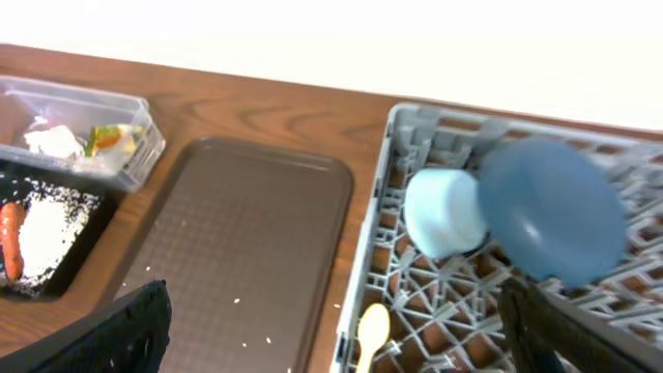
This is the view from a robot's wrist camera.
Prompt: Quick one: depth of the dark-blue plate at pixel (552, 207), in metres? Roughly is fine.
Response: 0.38 m.

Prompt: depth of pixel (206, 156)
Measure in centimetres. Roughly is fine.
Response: 58 cm.

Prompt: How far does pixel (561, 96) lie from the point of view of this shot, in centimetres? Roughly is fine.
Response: 55 cm.

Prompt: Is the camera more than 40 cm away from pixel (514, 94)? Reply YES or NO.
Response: YES.

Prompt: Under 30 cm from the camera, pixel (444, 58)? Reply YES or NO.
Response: NO.

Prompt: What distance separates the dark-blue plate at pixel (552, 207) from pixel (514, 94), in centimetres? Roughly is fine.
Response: 27 cm.

